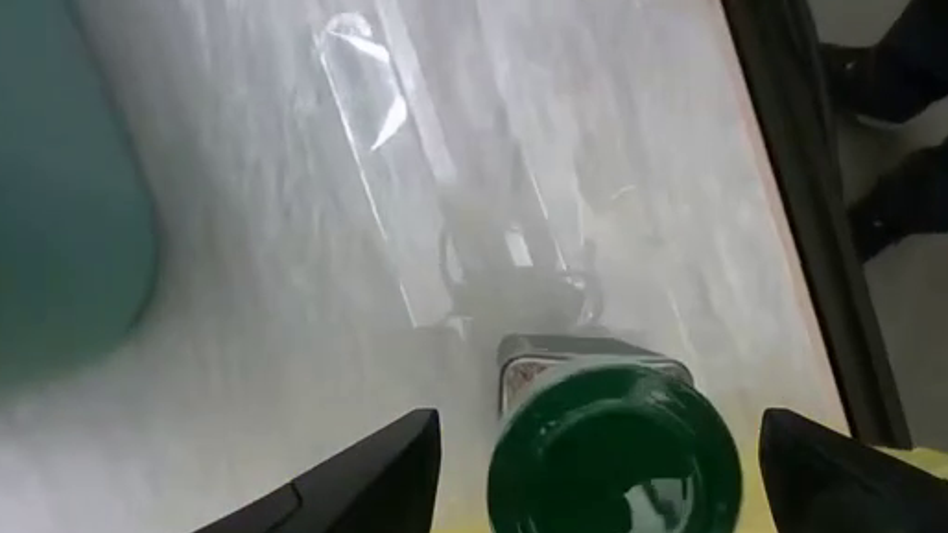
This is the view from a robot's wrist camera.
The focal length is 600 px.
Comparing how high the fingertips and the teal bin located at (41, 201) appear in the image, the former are lower.
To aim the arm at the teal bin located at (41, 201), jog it 175 millimeters to the left and 31 millimeters up.
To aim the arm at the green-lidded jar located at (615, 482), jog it 1 millimeter to the right and 2 millimeters down.
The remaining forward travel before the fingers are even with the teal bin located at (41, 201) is 97 millimeters.
